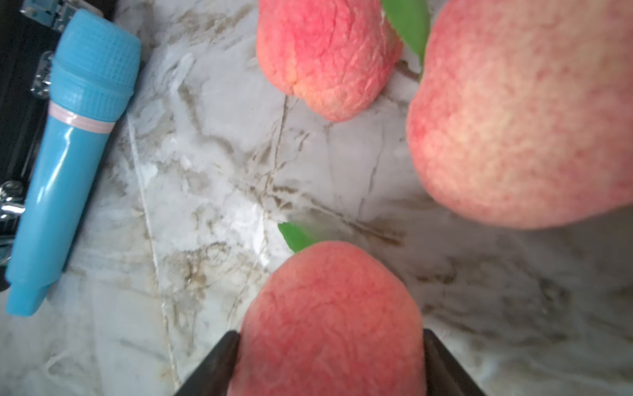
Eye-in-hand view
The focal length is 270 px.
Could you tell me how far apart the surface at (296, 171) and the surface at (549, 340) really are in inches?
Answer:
I get 5.2 inches.
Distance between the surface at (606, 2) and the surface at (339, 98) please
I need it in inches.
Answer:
My estimate is 2.9 inches.
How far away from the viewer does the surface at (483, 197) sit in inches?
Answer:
Approximately 2.7 inches.
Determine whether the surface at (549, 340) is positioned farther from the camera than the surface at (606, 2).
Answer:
Yes
